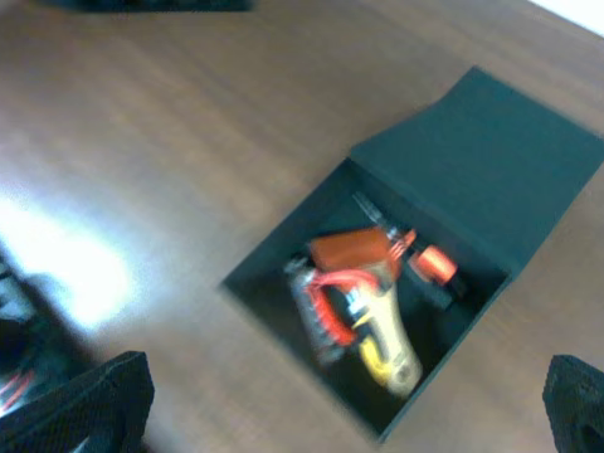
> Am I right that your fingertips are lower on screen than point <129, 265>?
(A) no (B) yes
B
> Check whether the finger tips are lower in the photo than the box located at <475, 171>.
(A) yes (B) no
A
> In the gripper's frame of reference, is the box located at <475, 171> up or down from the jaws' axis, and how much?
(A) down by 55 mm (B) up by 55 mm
A
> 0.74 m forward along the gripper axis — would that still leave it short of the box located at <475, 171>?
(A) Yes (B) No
B
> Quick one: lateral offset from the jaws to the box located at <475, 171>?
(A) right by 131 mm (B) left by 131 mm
A
